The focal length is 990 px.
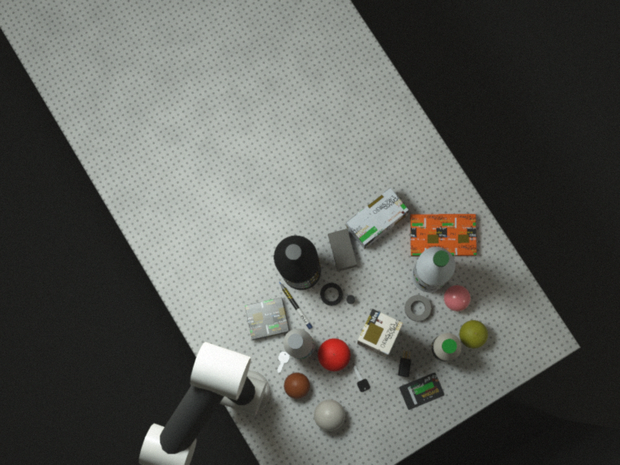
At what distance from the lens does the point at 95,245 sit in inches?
119.78

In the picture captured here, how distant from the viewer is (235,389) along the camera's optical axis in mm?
1570

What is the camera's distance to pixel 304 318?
2.176m

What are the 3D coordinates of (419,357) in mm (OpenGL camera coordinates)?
(239, -273, -2163)

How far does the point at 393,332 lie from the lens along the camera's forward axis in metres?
1.977

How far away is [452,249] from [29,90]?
160.2 cm

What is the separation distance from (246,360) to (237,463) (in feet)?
4.683

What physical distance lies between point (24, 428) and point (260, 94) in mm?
1361

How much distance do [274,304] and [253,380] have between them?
199mm

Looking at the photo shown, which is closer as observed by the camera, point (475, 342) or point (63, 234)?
point (475, 342)

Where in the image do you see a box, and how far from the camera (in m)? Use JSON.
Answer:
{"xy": [266, 318], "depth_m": 2.159}

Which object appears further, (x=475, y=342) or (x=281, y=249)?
(x=475, y=342)

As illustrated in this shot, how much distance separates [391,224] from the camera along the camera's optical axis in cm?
215.1

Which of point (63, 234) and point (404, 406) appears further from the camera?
point (63, 234)

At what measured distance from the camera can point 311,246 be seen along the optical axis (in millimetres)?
1965

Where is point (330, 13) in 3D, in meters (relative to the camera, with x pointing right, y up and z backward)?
(0.047, 0.505, -2.290)

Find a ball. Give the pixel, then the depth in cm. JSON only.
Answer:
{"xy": [297, 385], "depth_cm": 210.8}

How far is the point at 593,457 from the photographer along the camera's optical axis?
2.178 metres

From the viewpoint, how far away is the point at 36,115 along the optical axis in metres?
3.113
